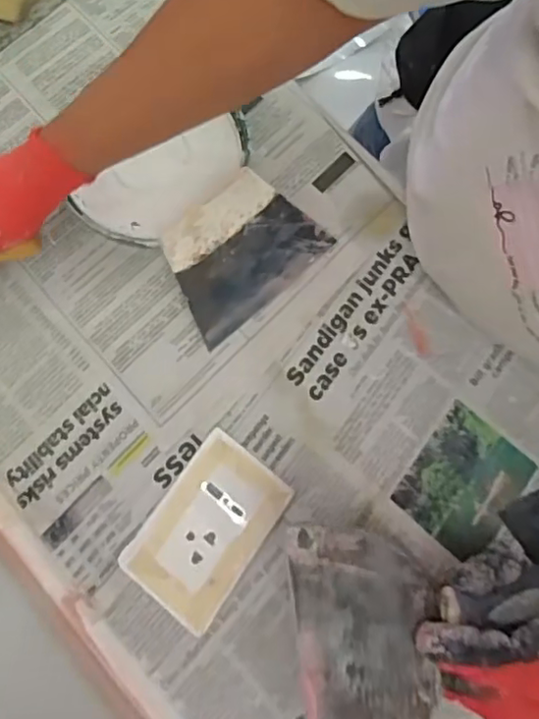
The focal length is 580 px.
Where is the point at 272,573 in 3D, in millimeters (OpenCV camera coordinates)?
(-4, 144, 495)

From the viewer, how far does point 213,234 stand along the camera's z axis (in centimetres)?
47.5

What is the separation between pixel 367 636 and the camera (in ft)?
1.406

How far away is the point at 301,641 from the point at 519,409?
254 millimetres

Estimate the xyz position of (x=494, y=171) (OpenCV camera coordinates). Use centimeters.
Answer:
(12.9, -11.2, 34.0)

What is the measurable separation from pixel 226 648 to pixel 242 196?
1.089ft

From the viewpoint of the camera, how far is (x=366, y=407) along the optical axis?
1.672 ft

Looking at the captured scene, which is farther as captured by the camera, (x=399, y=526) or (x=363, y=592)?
(x=399, y=526)

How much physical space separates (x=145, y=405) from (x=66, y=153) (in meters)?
0.212

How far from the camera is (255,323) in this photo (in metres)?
0.497

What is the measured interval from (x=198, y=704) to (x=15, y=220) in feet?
1.187

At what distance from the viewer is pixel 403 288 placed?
0.518 metres

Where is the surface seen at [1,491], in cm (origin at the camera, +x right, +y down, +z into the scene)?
(-20.6, 9.3, 46.3)

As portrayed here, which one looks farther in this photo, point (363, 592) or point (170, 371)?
point (170, 371)

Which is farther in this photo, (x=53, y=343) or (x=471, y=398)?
(x=471, y=398)

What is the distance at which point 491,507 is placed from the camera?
0.523 m

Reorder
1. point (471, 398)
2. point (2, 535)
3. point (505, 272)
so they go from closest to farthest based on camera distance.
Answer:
point (505, 272) → point (2, 535) → point (471, 398)

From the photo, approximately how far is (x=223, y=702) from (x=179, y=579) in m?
0.083

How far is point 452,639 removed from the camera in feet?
1.408

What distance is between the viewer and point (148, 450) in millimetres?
483

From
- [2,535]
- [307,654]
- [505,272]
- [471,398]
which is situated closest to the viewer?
[505,272]

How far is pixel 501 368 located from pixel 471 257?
0.157 m

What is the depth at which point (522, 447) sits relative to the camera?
530mm
